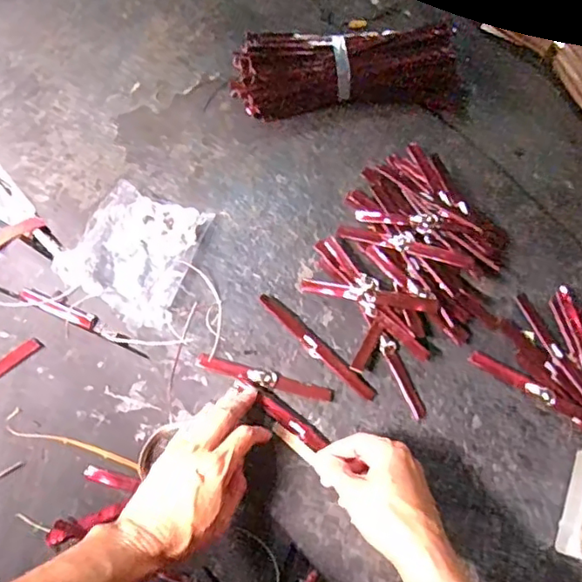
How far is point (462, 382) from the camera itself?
57.5 cm

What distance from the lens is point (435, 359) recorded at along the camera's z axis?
58.0 cm

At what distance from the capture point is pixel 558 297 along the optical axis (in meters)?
0.577

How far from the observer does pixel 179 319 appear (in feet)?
1.962

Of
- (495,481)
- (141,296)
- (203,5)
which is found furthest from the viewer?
(203,5)

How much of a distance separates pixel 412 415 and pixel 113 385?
302mm

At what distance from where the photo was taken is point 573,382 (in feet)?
1.832

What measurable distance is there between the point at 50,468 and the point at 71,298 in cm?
17.5

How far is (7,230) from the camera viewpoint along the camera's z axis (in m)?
0.652

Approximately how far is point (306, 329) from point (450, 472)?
19.6 centimetres

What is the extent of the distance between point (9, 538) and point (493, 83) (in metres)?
0.727

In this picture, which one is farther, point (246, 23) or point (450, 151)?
point (246, 23)

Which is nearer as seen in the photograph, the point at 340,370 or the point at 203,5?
the point at 340,370

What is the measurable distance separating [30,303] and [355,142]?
401mm

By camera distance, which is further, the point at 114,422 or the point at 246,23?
the point at 246,23

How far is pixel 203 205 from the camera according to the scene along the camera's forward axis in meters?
0.645

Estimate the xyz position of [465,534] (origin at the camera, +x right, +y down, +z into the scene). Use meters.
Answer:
(0.161, 0.224, 0.528)

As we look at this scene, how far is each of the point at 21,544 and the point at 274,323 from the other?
1.045 ft

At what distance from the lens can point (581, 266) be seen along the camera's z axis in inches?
24.19

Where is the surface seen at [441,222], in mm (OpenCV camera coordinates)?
(157, -72, 601)

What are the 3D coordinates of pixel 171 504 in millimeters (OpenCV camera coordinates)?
(-94, 168, 450)

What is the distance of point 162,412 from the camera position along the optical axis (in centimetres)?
57.8

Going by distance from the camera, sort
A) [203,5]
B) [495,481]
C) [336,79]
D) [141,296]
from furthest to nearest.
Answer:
1. [203,5]
2. [336,79]
3. [141,296]
4. [495,481]
